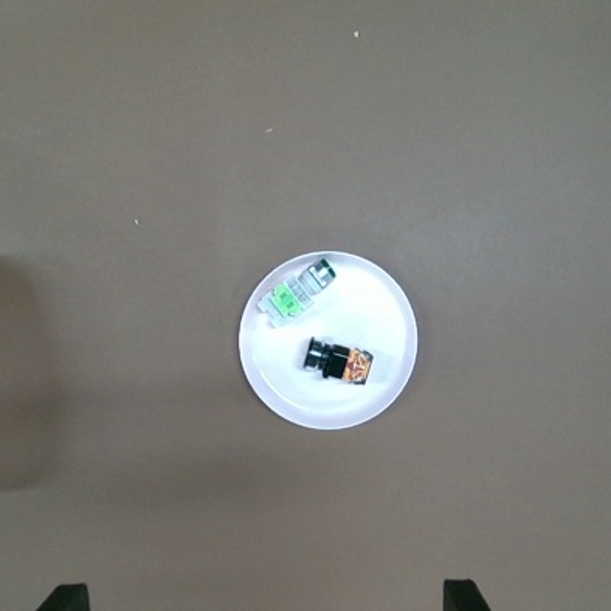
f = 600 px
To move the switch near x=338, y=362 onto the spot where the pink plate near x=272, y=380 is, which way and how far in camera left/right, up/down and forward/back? Left: 7.0 cm, down: 1.9 cm and forward: 2.5 cm.
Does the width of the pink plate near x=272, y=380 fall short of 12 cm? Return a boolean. False
